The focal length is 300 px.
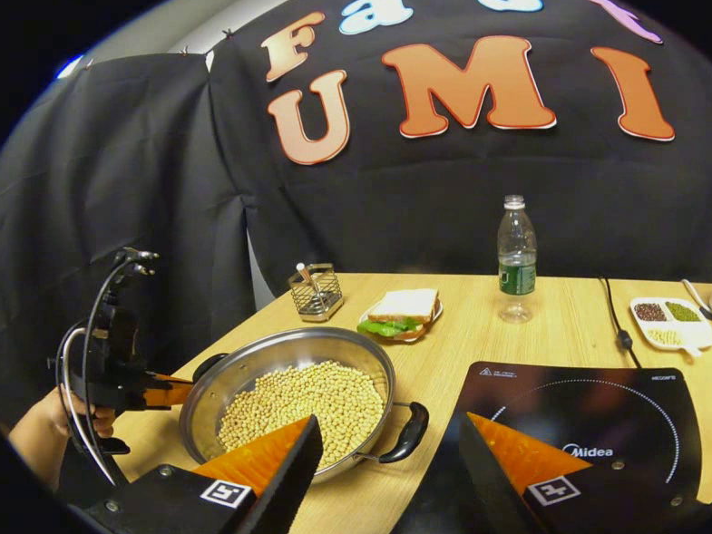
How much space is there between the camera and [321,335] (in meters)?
0.376

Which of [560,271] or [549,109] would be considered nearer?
[549,109]

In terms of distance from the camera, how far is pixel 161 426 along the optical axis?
32.6 centimetres

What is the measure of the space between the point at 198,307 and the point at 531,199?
3.363 feet

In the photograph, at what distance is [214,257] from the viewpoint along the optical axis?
0.872 m

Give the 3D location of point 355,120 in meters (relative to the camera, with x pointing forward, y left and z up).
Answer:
(0.643, 0.013, 0.419)

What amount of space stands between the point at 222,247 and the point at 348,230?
423 millimetres

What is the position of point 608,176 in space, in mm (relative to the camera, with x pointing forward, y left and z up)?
(417, -526, 246)

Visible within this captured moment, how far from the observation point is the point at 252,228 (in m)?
0.931

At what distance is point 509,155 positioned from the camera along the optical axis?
530 millimetres

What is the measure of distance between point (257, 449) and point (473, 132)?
687 mm

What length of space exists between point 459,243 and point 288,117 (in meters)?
0.608

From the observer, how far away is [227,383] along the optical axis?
332 millimetres

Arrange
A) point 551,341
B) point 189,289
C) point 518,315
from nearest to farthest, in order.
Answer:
point 551,341, point 518,315, point 189,289

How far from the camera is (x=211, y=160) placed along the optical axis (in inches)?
31.16

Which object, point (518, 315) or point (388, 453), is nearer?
point (388, 453)

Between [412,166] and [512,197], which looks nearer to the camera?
[512,197]

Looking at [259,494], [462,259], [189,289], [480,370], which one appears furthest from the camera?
[189,289]

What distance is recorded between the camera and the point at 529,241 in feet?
1.205

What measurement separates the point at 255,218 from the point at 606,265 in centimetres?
102.0

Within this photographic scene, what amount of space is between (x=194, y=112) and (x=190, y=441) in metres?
0.985

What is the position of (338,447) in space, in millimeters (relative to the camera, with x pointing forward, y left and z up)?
(242, 23, -206)

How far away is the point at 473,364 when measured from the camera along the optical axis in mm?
290
